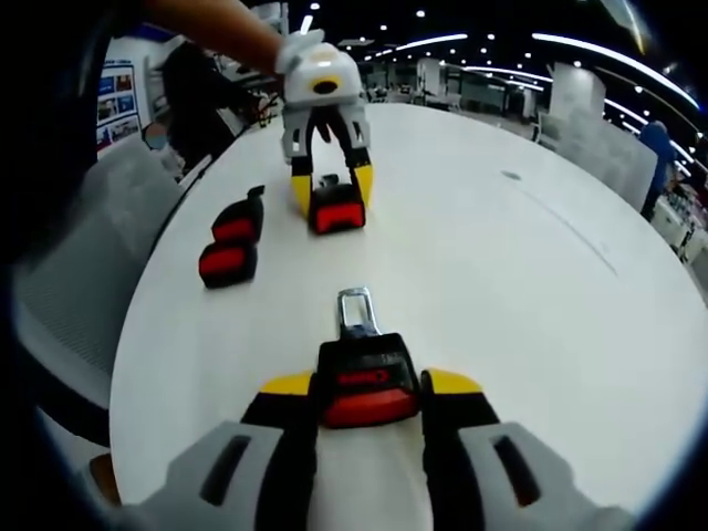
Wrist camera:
How far from the camera would you say the surface at (337, 458) is?
about 9.2 cm
So how far away from us is the surface at (273, 373) in this picture?
about 12.8 cm
farther from camera: the surface at (485, 333) or the surface at (225, 178)?
the surface at (225, 178)
please estimate depth for the surface at (381, 186)
about 29.9 cm
Calculate the distance from the surface at (467, 91) to the surface at (273, 373).
about 644.4 cm
I need to know: is the surface at (480, 195) nearer the camera than the surface at (467, 91) is? Write 1 for yes and 0 for no.
1
